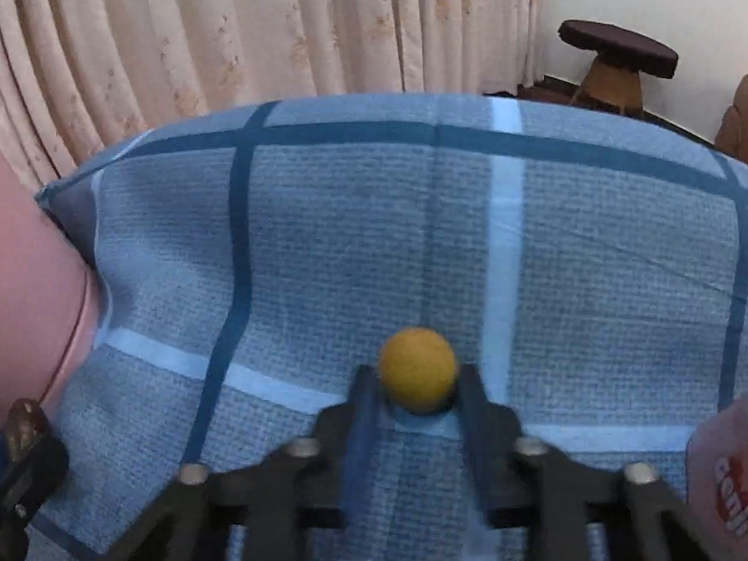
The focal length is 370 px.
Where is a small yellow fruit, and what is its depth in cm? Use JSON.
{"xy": [415, 360], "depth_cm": 11.2}
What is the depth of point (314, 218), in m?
0.132
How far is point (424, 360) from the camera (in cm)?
11.2
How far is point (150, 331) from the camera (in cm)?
13.0
